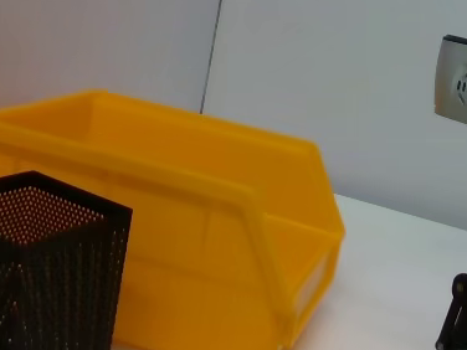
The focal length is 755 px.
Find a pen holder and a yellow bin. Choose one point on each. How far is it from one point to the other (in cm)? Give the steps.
Pen holder: at (31, 283), depth ≈ 33.2 cm
Yellow bin: at (147, 223), depth ≈ 44.1 cm
Offset in the image plane ≈ 2.3 cm
Depth offset = 44.1 - 33.2 = 10.9 cm
Total distance = sqrt(offset in the image plane^2 + depth offset^2) = sqrt(2.3^2 + 10.9^2) = 11.1 cm
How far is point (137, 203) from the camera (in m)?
0.44
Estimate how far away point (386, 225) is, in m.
0.78
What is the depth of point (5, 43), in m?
0.54
